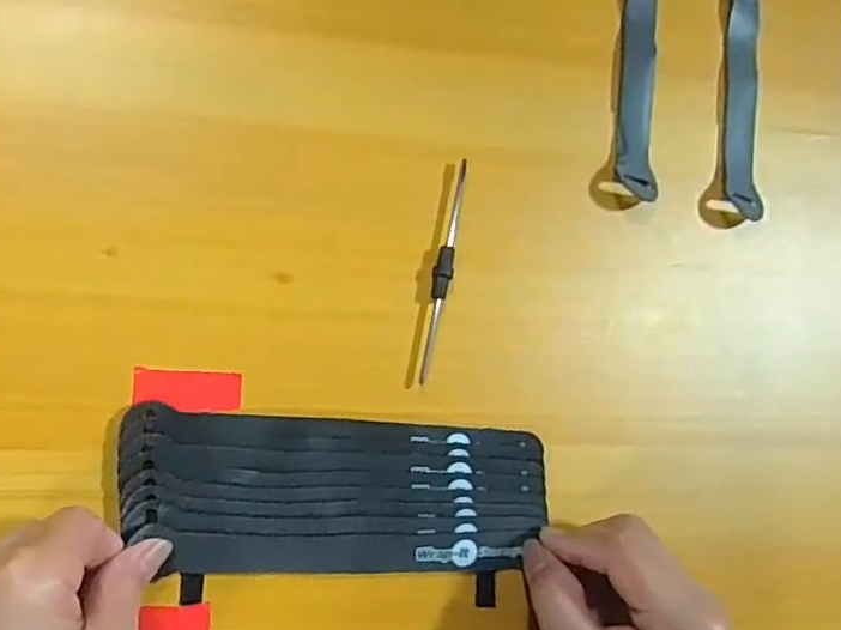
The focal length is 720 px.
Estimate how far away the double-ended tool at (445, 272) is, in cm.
35.2
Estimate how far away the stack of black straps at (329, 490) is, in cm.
33.3
